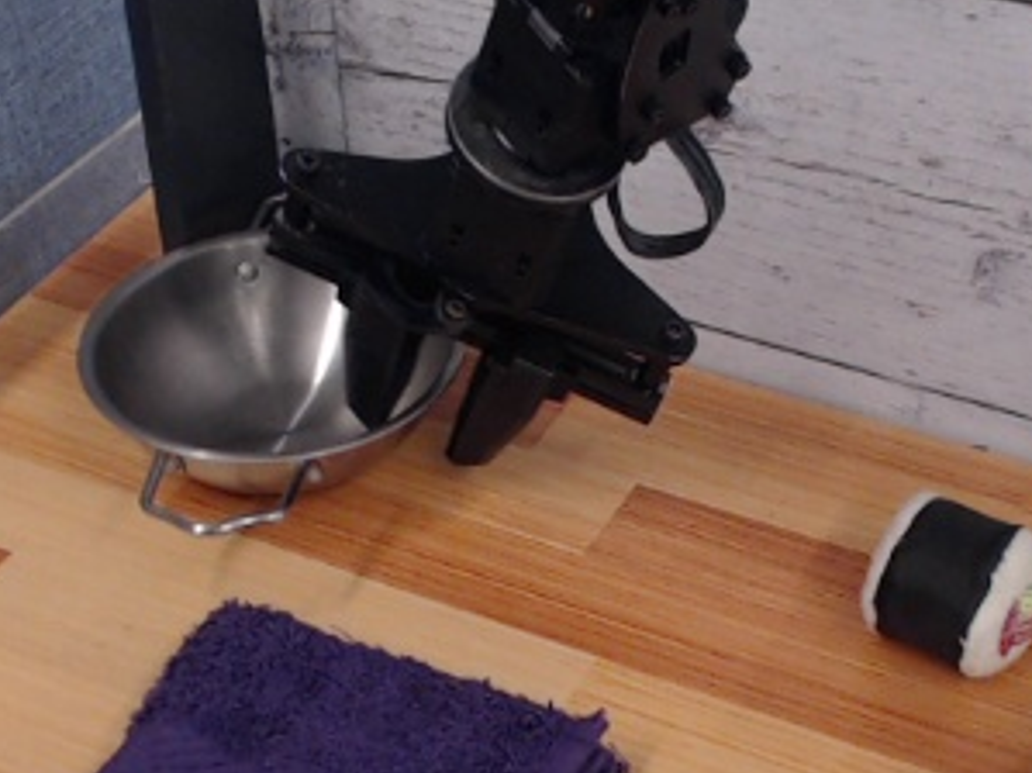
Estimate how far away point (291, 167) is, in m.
0.477
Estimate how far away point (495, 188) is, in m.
0.435
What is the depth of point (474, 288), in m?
0.476
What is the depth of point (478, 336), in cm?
50.0
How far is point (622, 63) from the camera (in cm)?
41.2
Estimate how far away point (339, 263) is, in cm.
49.4
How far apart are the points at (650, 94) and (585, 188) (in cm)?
3.3
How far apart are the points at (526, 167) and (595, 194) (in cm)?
1.6
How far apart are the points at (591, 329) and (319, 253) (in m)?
0.068
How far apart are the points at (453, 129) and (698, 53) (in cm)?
5.6
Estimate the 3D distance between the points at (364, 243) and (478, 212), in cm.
5.0
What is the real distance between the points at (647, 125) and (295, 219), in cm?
10.4
